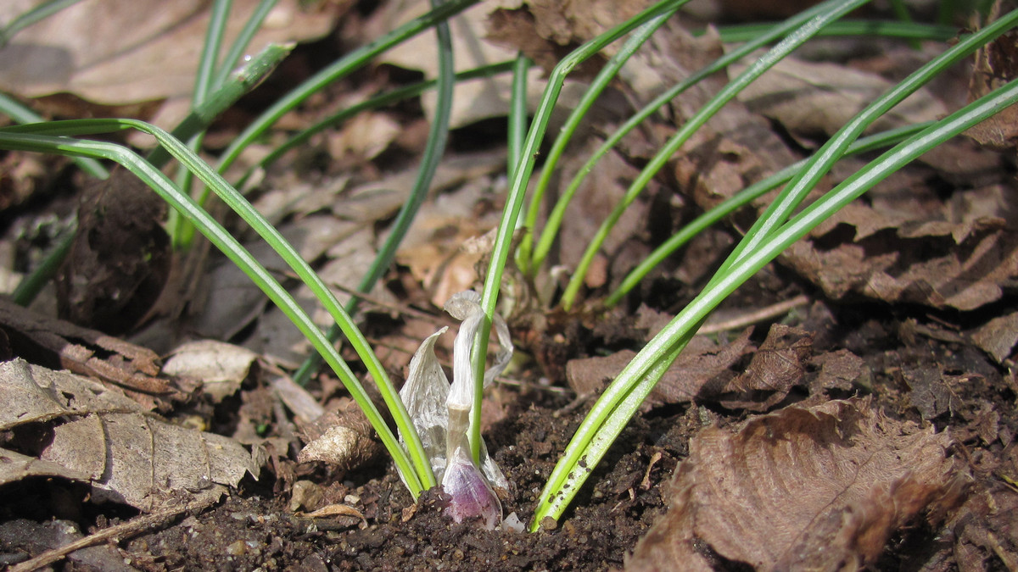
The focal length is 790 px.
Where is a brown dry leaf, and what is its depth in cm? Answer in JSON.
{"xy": [829, 97], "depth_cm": 20.2}
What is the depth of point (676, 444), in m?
0.136
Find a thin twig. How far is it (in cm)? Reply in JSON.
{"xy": [754, 315], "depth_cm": 17.3}
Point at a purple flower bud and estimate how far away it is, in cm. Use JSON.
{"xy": [469, 492], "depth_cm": 12.5}
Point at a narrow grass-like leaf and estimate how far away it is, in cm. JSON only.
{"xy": [739, 202], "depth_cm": 15.4}
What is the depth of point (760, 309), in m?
0.175
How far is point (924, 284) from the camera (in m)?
0.160
